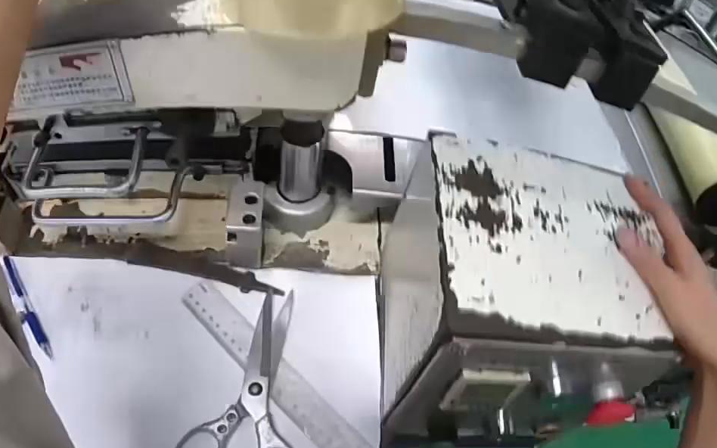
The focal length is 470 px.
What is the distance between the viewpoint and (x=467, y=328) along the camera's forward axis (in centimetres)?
24.0

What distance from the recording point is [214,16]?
0.262 m

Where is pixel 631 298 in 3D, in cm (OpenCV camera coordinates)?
(18.3, 4.1, 27.2)

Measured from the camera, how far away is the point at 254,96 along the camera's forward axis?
30.4cm

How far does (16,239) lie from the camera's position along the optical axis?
15.81 inches

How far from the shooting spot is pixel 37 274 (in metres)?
0.384

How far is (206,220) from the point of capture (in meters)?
0.441

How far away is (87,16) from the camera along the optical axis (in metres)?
0.262

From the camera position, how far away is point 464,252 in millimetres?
265

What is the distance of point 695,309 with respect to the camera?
237 millimetres
